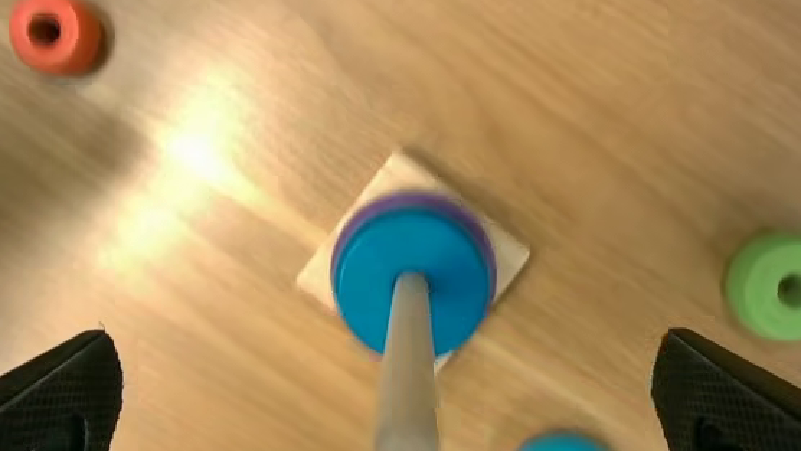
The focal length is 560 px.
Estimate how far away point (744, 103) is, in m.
0.284
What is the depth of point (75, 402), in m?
0.083
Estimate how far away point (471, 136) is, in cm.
29.1
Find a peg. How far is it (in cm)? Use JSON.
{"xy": [405, 383], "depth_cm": 13.2}
